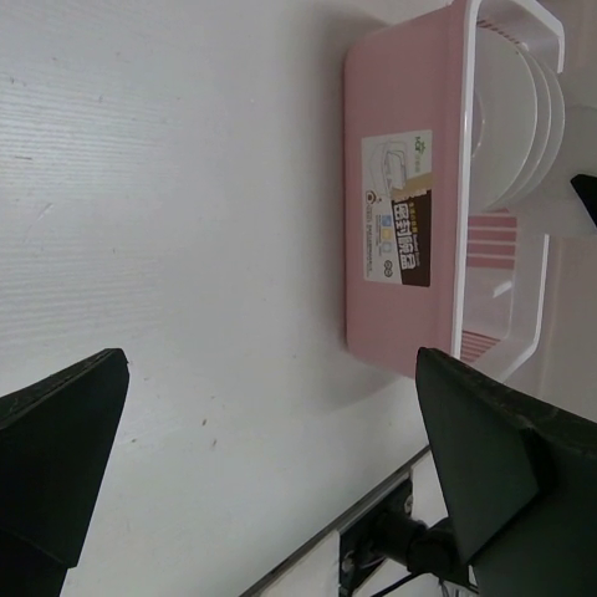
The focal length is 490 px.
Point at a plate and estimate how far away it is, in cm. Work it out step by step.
Location: (505, 96)
Edge pixels: (502, 197), (508, 40)
Apparent size = sqrt((508 - 502)^2 + (197 - 40)^2) = 157 px
Actual size: about 13.6 cm
Distance = focal length * actual size / apparent size = 490 * 13.6 / 157 = 42.4 cm
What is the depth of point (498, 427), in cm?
9.2
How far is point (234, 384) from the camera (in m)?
0.45
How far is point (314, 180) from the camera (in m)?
0.51
